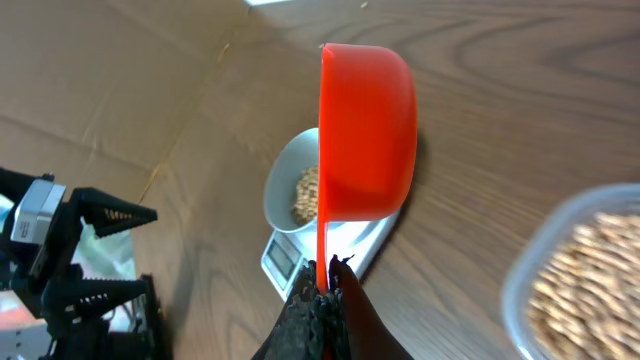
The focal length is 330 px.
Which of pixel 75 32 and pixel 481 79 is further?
pixel 75 32

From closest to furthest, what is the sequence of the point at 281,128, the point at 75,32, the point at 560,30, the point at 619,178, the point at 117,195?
the point at 619,178, the point at 560,30, the point at 281,128, the point at 75,32, the point at 117,195

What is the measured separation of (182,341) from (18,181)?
1.277 feet

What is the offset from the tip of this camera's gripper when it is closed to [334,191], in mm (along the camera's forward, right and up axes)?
(0, 5, 31)

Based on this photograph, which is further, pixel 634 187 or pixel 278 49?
pixel 278 49

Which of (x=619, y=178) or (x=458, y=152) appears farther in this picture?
(x=458, y=152)

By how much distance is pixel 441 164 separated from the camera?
32.8 centimetres

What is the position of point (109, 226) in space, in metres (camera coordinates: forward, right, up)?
(0.381, -0.245, -0.057)

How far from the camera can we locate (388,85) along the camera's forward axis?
97mm

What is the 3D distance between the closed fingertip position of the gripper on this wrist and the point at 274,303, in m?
0.361

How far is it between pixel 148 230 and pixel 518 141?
892 millimetres

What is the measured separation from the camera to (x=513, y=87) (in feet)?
0.999

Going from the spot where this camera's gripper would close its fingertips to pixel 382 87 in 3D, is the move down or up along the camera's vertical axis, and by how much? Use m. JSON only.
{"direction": "up", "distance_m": 0.062}

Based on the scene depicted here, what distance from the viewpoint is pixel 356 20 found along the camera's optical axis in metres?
0.536

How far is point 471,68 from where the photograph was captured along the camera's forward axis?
34.5cm

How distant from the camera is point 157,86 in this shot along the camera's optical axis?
36.29 inches

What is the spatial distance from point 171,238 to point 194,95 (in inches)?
18.00

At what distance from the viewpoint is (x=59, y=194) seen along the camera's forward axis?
0.962ft

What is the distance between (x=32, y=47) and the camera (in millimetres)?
769

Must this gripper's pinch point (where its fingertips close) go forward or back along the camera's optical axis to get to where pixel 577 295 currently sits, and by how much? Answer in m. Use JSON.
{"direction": "forward", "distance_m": 0.082}

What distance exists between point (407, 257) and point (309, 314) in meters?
0.266

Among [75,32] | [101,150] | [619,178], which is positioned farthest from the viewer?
[101,150]

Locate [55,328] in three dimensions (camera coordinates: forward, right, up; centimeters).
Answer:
(29.0, -23.6, -13.6)

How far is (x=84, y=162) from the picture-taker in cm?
90.8

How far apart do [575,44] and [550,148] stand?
0.099 m

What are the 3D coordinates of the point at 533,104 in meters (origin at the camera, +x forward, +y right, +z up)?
(0.286, 0.192, 0.065)

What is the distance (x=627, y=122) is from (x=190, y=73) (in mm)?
973
